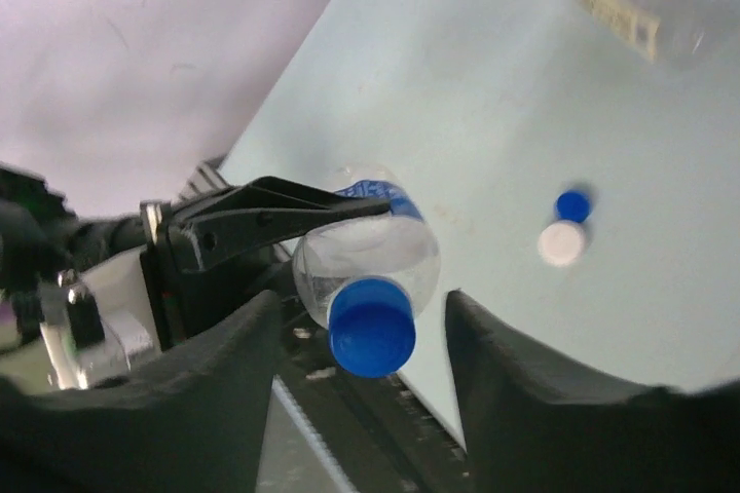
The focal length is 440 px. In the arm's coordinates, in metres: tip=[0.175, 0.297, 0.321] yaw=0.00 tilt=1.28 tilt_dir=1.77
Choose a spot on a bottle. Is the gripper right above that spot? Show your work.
Bottle: at (367, 261)
Spot straight below the gripper: (361, 300)
Offset right in the picture ≈ -0.019 m
Offset up in the picture ≈ 0.025 m
Picture right, in the arm's axes = (cos(yaw), sin(yaw)) = (cos(0.00), sin(0.00)) = (1.000, 0.000)
Picture up, in the arm's axes = (-sin(yaw), cos(yaw)) = (0.000, 1.000)
Move = offset right × picture right + offset up × picture up = -0.019 × (1.000, 0.000) + 0.025 × (0.000, 1.000) = (-0.019, 0.025) m
Target = tip + move = (0.175, 0.297) + (-0.019, 0.025) = (0.156, 0.322) m
Distance to move = √((-0.019)² + 0.025²) = 0.031 m
Lined up (within 0.02 m)? 0.031 ≥ 0.02, so no
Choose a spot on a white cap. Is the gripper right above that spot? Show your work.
White cap: at (563, 236)
Spot straight below the gripper: (361, 300)
Offset right in the picture ≈ 0.023 m
Offset up in the picture ≈ 0.111 m
Picture right, in the arm's axes = (cos(yaw), sin(yaw)) = (cos(0.00), sin(0.00)) = (1.000, 0.000)
Picture up, in the arm's axes = (-sin(yaw), cos(yaw)) = (0.000, 1.000)
Move = offset right × picture right + offset up × picture up = 0.023 × (1.000, 0.000) + 0.111 × (0.000, 1.000) = (0.023, 0.111) m
Target = tip + move = (0.175, 0.297) + (0.023, 0.111) = (0.198, 0.408) m
Distance to move = √(0.023² + 0.111²) = 0.113 m
Lined up (within 0.02 m)? 0.113 ≥ 0.02, so no
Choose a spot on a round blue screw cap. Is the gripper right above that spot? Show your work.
Round blue screw cap: at (572, 202)
Spot straight below the gripper: (361, 300)
Offset right in the picture ≈ 0.036 m
Offset up in the picture ≈ 0.142 m
Picture right, in the arm's axes = (cos(yaw), sin(yaw)) = (cos(0.00), sin(0.00)) = (1.000, 0.000)
Picture up, in the arm's axes = (-sin(yaw), cos(yaw)) = (0.000, 1.000)
Move = offset right × picture right + offset up × picture up = 0.036 × (1.000, 0.000) + 0.142 × (0.000, 1.000) = (0.036, 0.142) m
Target = tip + move = (0.175, 0.297) + (0.036, 0.142) = (0.211, 0.439) m
Distance to move = √(0.036² + 0.142²) = 0.146 m
Lined up (within 0.02 m)? 0.146 ≥ 0.02, so no
